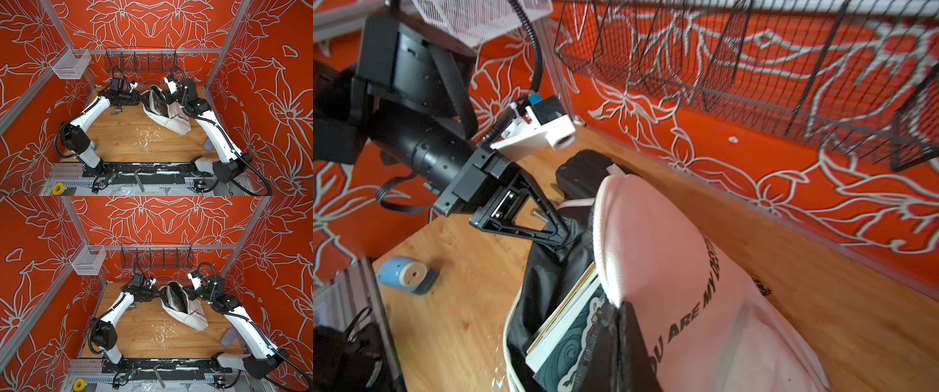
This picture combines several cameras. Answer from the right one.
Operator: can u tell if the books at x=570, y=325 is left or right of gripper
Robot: Left.
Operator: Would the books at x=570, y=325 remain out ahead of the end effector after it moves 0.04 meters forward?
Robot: Yes.
